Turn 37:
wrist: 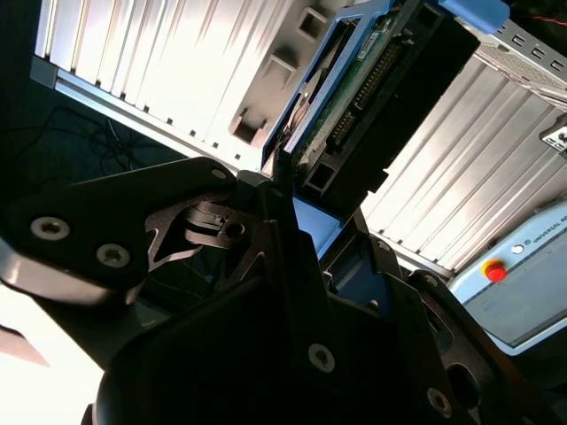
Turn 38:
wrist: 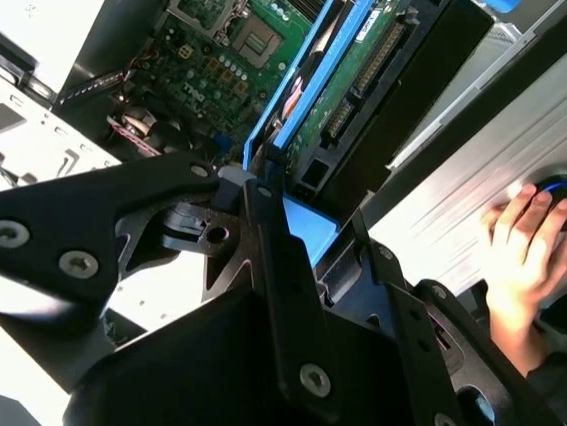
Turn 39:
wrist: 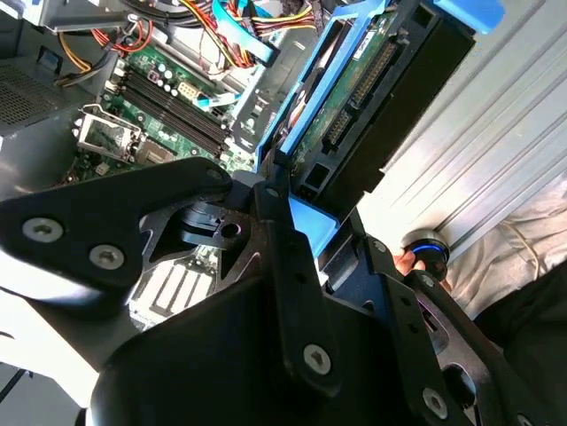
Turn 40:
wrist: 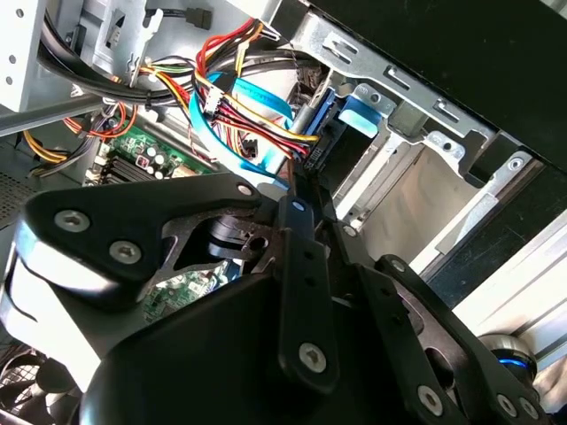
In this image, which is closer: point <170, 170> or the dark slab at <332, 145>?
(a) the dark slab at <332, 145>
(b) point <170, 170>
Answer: a
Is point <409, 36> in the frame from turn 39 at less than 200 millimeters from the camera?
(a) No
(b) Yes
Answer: b
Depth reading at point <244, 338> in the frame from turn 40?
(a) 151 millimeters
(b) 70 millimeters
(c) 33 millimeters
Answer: b
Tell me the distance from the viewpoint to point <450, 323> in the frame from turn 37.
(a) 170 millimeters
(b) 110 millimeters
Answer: b
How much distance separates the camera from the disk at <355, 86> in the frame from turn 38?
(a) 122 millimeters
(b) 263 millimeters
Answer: a
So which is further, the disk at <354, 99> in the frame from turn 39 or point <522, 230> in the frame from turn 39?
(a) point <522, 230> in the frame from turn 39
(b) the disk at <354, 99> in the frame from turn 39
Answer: a
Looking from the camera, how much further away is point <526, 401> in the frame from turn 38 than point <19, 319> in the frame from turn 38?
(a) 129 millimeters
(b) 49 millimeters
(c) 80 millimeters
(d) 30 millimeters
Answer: d
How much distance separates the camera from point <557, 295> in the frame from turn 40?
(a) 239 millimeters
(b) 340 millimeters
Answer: b
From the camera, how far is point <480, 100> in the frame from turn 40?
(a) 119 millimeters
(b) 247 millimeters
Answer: a
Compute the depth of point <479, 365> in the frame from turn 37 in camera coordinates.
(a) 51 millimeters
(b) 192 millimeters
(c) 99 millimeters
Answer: c
